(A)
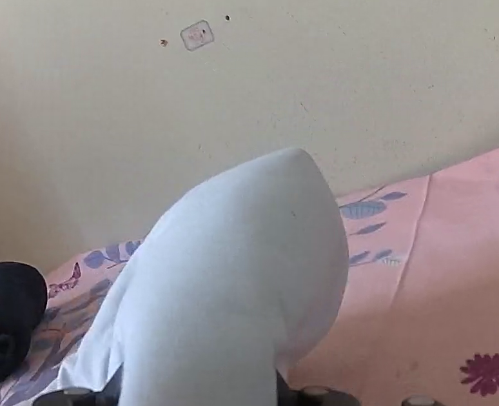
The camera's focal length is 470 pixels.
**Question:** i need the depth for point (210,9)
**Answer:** Roughly 16.6in

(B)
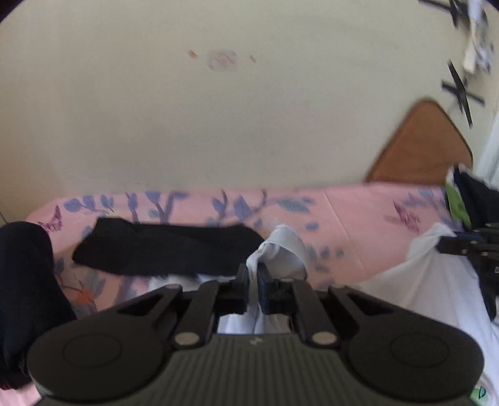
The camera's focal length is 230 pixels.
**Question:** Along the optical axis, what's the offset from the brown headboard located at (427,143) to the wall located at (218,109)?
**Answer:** Roughly -2.9in

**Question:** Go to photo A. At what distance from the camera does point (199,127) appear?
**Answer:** Roughly 18.8in

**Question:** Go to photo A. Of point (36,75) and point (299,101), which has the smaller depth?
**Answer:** Point (299,101)

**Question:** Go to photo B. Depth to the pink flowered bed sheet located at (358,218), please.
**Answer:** Roughly 12.3in

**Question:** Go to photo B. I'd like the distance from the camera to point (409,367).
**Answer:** Roughly 1.5in

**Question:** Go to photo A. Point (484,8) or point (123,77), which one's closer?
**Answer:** Point (484,8)

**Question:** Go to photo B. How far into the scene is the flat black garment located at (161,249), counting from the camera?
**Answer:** Roughly 9.7in

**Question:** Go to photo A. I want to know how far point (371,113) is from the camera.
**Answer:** Roughly 16.4in

